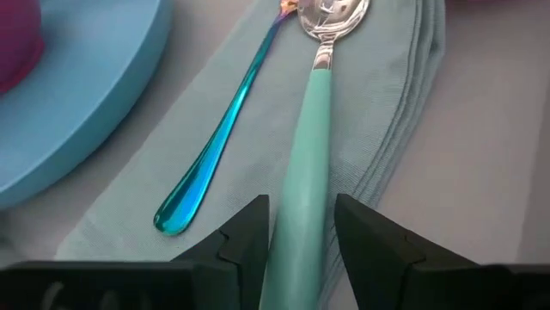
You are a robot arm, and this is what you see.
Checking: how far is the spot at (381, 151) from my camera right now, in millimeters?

Maybe 116 millimeters.

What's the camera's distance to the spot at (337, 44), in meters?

Maybe 0.147 meters.

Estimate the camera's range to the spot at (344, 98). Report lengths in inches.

5.2 inches.

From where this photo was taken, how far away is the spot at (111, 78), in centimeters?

Estimated at 18.8 centimeters.

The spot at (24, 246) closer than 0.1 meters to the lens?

Nope.

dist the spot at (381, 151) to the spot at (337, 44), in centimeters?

My estimate is 6.6 centimeters.

